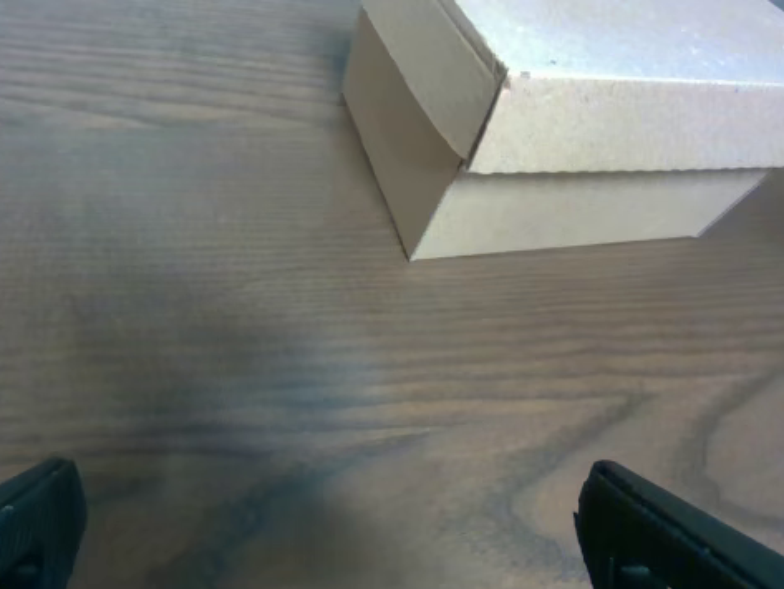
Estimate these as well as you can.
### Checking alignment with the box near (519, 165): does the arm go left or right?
Right

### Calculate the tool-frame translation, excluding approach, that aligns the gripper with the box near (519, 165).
7.4 centimeters to the right and 2.8 centimeters up

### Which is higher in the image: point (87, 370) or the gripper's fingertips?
Point (87, 370)

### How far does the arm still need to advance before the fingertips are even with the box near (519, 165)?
13.7 centimeters

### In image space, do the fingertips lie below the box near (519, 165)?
Yes

